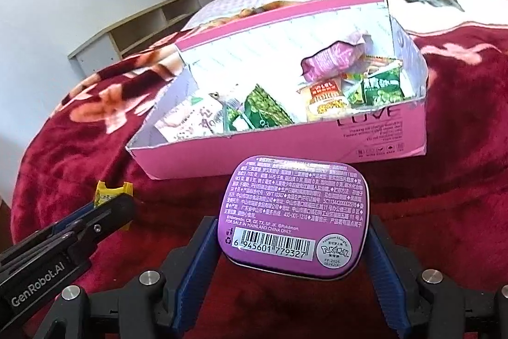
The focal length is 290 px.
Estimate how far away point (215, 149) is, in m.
0.225
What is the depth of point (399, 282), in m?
0.072
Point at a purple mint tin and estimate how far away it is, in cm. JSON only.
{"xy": [294, 214], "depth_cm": 10.3}
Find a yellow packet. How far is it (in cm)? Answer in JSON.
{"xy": [109, 195], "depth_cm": 16.4}
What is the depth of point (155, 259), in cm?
21.6
